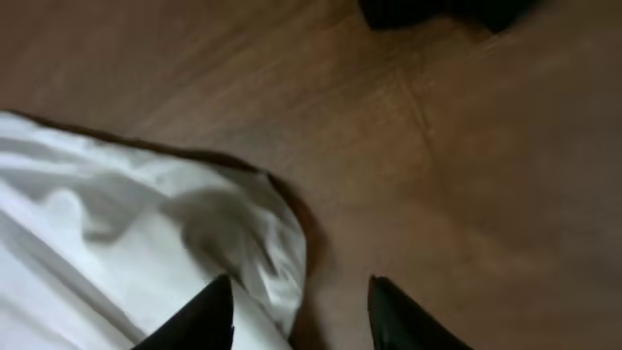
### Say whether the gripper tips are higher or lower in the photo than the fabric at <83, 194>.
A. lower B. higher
A

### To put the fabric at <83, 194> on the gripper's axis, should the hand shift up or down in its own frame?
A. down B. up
A

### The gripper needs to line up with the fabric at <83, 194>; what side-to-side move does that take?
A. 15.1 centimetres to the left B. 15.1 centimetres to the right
A

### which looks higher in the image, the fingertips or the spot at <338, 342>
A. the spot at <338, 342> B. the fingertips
B

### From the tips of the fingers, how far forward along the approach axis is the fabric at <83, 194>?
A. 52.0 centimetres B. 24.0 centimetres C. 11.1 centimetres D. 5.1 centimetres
C

